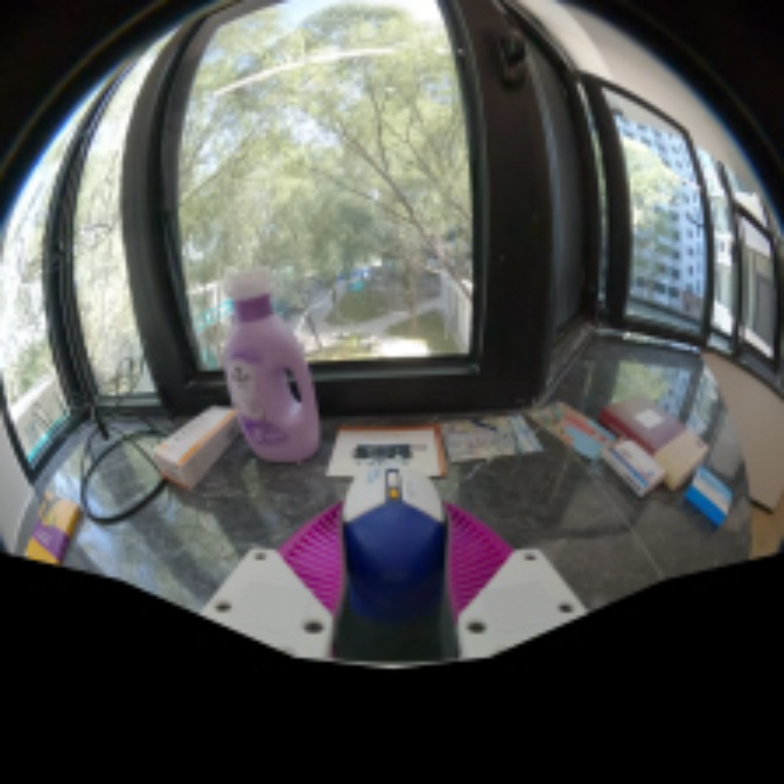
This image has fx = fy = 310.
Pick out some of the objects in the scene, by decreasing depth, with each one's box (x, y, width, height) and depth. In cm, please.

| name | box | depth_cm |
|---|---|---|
| white card | [326, 424, 122, 52] | 44.5 |
| dark red box | [598, 396, 88, 59] | 39.6 |
| white small box | [154, 406, 84, 84] | 35.6 |
| purple detergent bottle | [224, 266, 94, 196] | 34.8 |
| white small box | [602, 438, 63, 59] | 32.3 |

